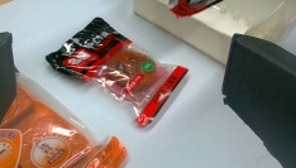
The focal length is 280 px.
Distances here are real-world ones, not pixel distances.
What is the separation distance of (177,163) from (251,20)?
11.60 inches

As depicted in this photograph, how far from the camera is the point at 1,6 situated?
0.417 metres

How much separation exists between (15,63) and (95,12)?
169 millimetres

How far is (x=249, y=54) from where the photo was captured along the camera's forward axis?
0.298 ft

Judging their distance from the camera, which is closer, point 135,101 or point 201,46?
point 135,101

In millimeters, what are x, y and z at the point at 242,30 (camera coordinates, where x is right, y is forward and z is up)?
(150, 470, 87)

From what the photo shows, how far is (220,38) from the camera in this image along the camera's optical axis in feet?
1.228

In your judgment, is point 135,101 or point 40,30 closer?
point 135,101

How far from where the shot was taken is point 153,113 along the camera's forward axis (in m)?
0.315

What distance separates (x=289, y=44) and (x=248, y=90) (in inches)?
16.88

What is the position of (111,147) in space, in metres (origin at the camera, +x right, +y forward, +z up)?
(-0.036, 0.270, -0.061)

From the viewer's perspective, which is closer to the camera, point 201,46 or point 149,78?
point 149,78

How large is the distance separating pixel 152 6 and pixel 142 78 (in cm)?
14.3

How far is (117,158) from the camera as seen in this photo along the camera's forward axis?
0.270 m

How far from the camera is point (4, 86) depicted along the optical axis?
8.4 centimetres

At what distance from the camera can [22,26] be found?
0.392 m

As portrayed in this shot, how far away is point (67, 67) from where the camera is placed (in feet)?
1.099

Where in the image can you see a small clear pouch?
(120, 64)
